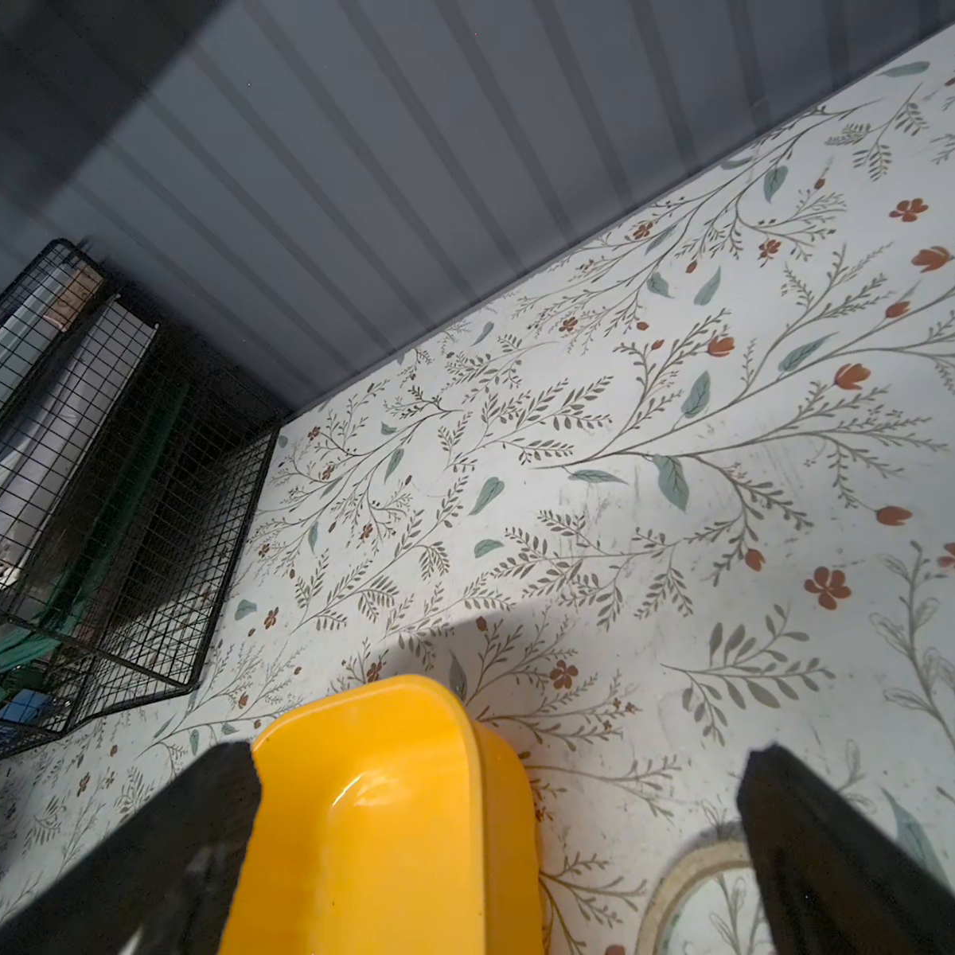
### gripper to the floral-printed table covering: go left or go right?
Options: right | left
right

### What is the depth gap between the gripper fingertips and the floral-printed table covering, along the approach direction only?
Options: 10.6 cm | 15.9 cm | 7.0 cm
15.9 cm

